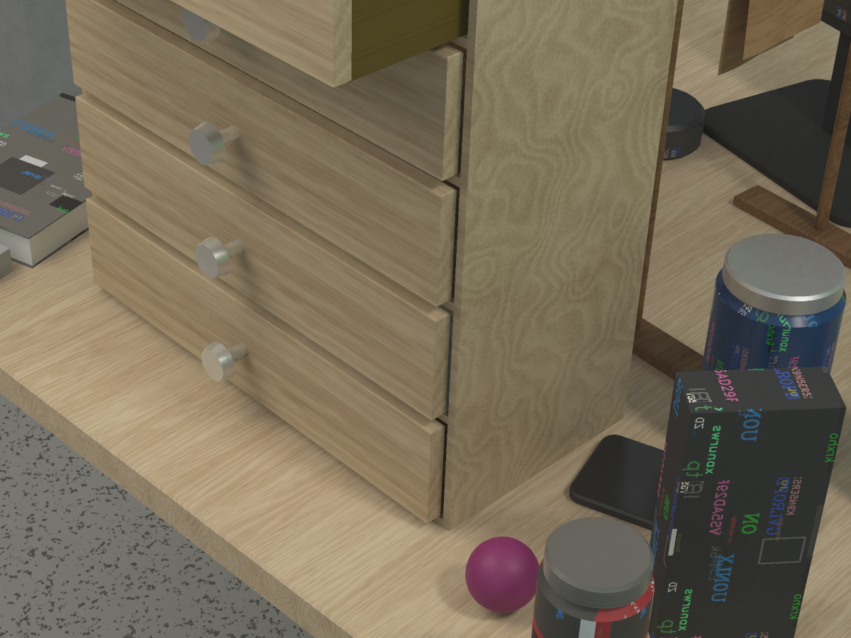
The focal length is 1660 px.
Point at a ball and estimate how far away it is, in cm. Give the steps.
Location: (502, 574)
Edges: (496, 612), (506, 536)
Apparent span = √((506 - 496)² + (612 - 536)²) = 77 px
Actual span ≈ 4.5 cm
Depth = focal length × actual span / apparent span = 1660 × 4.5 / 77 = 97.0 cm
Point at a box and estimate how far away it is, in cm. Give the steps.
Location: (741, 500)
Edges: (658, 490), (821, 514)
Apparent span = √((821 - 658)² + (514 - 490)²) = 165 px
Actual span ≈ 9.3 cm
Depth = focal length × actual span / apparent span = 1660 × 9.3 / 165 = 93.6 cm
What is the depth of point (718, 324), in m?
1.091
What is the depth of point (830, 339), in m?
1.076
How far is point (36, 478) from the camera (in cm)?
202.5
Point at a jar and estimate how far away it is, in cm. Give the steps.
Location: (594, 582)
Edges: (537, 577), (653, 577)
Apparent span = 653 - 537 = 116 px
Actual span ≈ 6.1 cm
Depth = focal length × actual span / apparent span = 1660 × 6.1 / 116 = 87.3 cm
